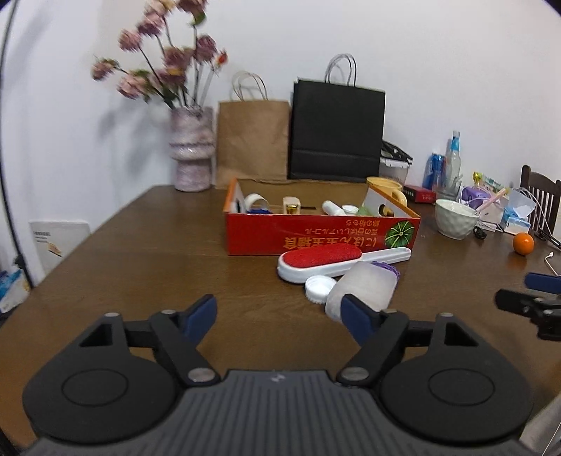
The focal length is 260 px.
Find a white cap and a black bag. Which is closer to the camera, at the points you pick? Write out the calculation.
White cap: pixel (318, 285), depth ≈ 31.9 cm
Black bag: pixel (336, 130), depth ≈ 66.7 cm
Compare the depths: 31.9 < 66.7
Closer: white cap
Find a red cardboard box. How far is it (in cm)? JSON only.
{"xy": [315, 235], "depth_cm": 40.4}
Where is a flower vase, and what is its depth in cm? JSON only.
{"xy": [190, 154], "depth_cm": 66.3}
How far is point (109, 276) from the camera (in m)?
0.33
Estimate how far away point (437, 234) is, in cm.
54.2
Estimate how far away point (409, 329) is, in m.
0.09
